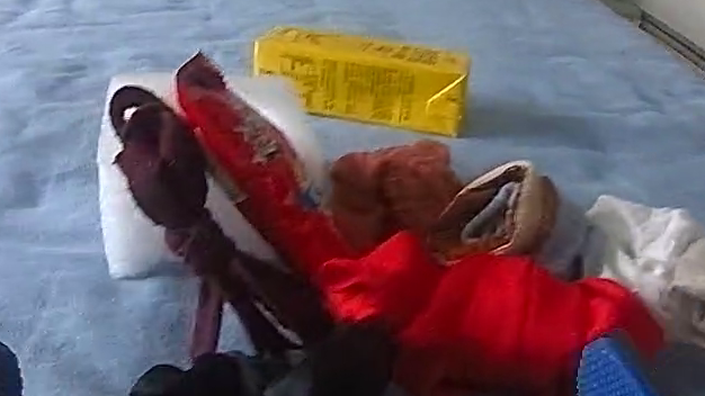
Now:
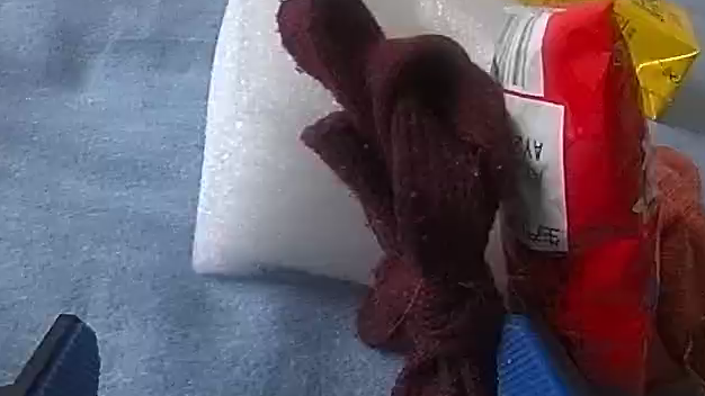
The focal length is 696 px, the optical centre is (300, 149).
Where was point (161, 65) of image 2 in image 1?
[87, 182]
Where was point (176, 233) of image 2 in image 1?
[98, 259]
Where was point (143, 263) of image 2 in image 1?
[78, 274]
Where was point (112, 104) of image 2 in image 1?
[57, 207]
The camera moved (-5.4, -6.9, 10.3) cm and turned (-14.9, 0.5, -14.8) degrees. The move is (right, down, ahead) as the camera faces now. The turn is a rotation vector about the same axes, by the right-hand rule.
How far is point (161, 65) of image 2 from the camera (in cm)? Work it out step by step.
Same point in image 1: (87, 182)
Lens distortion: too large to triangulate
Depth by eye ≈ 21.2 cm
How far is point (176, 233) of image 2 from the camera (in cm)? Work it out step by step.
Same point in image 1: (98, 259)
Lens distortion: too large to triangulate
Depth by eye ≈ 16.7 cm
